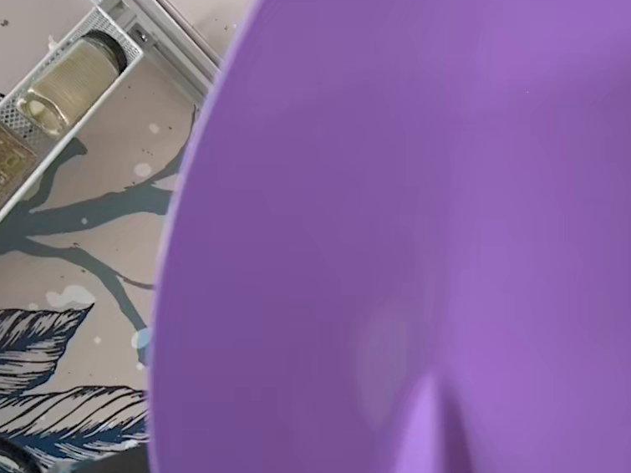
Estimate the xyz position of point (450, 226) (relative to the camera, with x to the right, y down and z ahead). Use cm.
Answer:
(1.4, -0.1, 5.8)

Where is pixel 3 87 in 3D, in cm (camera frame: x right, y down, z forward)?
(-30.4, -13.1, 67.3)

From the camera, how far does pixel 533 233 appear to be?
0.06 metres

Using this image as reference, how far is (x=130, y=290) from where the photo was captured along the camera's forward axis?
2.295ft

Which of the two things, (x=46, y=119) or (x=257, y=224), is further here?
(x=46, y=119)

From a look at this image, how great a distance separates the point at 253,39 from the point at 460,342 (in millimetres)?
36

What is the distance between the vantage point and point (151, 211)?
0.73 m

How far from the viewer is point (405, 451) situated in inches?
2.74

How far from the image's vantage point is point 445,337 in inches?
2.48

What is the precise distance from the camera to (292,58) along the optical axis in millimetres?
55

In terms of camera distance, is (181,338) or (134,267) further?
(134,267)

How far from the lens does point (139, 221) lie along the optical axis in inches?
28.50

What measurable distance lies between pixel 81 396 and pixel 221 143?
2.161 feet

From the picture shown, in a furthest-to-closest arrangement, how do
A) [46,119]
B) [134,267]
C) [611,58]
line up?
[134,267] → [46,119] → [611,58]

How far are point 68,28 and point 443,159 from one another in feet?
2.45

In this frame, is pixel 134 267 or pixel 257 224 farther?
pixel 134 267

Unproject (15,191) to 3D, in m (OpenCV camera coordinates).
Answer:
(-0.246, -0.028, 0.549)

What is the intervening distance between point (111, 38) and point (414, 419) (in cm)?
63.5

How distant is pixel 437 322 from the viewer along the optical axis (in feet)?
0.20

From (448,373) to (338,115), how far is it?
3.0 cm

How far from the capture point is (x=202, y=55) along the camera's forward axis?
77.8cm

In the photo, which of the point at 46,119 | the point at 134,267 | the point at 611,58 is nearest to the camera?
the point at 611,58
